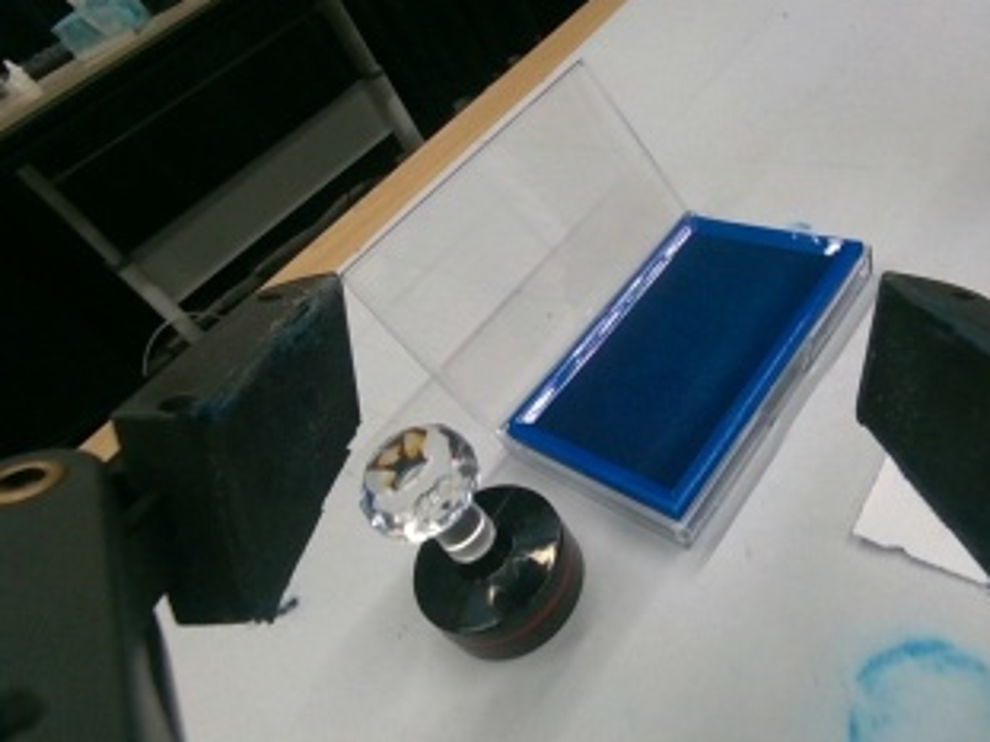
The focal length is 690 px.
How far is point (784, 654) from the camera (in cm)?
19.0
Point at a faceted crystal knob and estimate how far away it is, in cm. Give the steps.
Pixel: (421, 479)
Edge pixels: (416, 542), (454, 434)
Size in the image = sqrt((454 - 416)^2 + (542 - 434)^2) = 114 px
Actual size: about 3.1 cm
Distance = focal length * actual size / size in the image = 690 * 3.1 / 114 = 18.8 cm
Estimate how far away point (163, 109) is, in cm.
144.6
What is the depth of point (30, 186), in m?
1.310
